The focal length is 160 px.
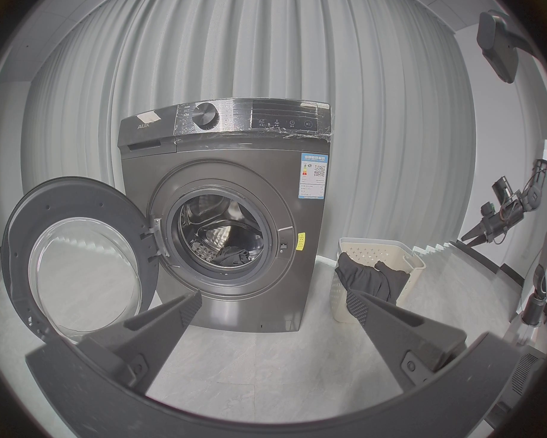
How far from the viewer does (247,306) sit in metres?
0.52

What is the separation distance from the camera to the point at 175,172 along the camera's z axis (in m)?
0.35

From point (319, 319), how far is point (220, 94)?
50.83 inches

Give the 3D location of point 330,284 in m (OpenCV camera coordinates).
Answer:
(0.355, 0.413, 0.904)

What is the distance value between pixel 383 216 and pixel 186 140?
127.1 centimetres

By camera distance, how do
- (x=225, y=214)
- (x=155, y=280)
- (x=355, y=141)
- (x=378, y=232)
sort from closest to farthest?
(x=155, y=280)
(x=225, y=214)
(x=355, y=141)
(x=378, y=232)

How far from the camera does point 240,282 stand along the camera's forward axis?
484 mm

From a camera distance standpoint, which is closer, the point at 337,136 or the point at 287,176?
the point at 287,176

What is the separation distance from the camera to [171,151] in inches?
12.86

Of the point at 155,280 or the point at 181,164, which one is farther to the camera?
the point at 155,280

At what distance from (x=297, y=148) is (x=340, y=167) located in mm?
705

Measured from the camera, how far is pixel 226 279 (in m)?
0.49

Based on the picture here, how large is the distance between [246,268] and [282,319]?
26.6 cm

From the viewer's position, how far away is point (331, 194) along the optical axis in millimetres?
997

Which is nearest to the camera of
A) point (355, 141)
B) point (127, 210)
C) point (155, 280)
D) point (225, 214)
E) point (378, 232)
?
point (127, 210)

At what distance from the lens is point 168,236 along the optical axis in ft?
1.38

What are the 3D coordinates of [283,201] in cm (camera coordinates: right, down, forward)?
(2.6, -4.5, 38.9)

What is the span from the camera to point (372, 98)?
725 millimetres

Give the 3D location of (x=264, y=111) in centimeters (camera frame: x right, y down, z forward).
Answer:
(-2.0, -24.4, 30.7)

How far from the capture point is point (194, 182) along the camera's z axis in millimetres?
371

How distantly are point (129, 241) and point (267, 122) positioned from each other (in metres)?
0.46

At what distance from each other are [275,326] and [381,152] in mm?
1164

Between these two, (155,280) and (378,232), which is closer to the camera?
(155,280)
